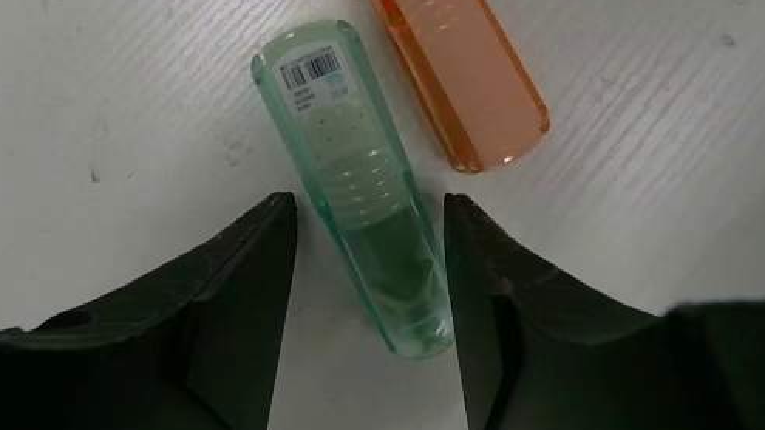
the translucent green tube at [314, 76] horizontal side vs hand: Left
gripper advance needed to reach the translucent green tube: 18 millimeters
